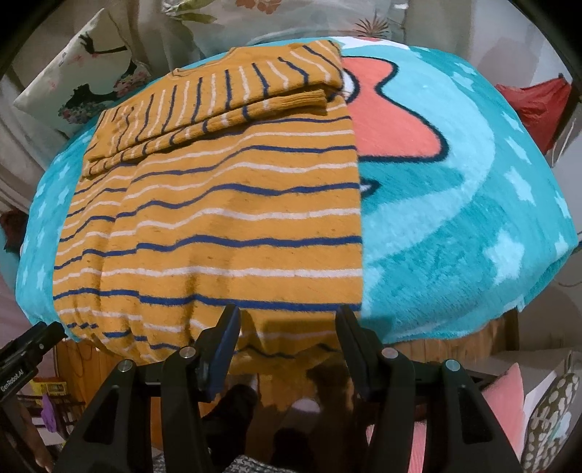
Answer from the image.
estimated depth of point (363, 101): 20 cm
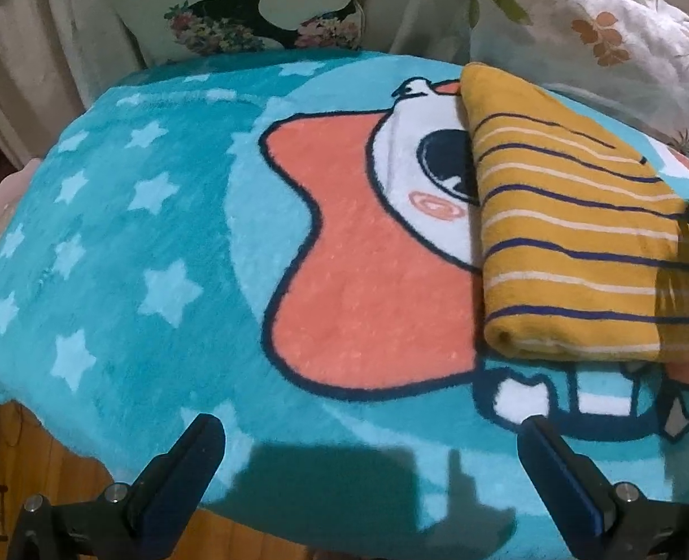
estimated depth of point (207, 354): 20 cm
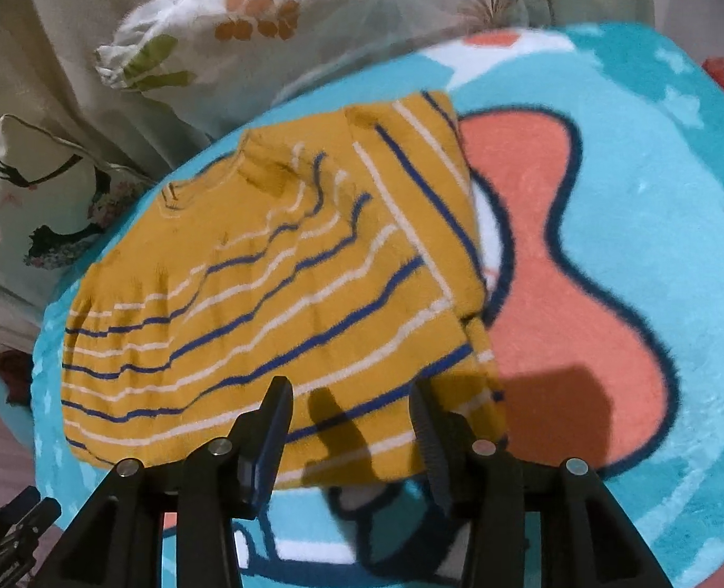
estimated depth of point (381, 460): 13 cm
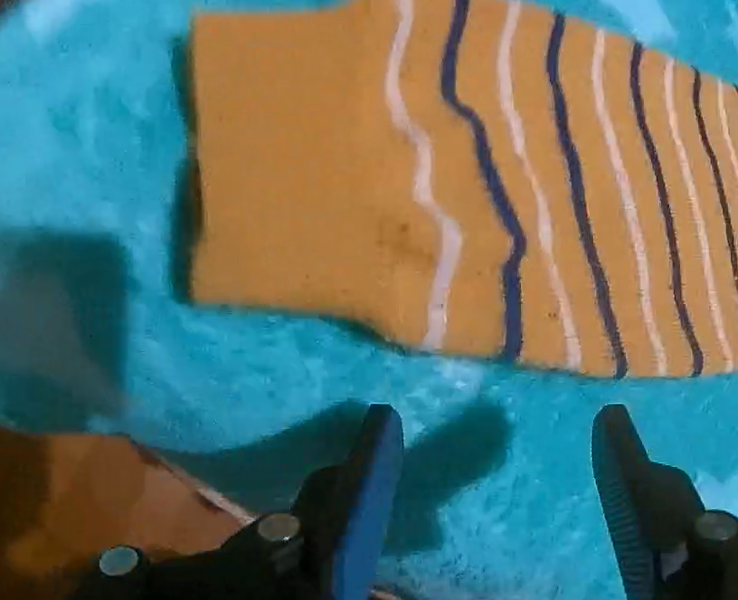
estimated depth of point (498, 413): 14 cm
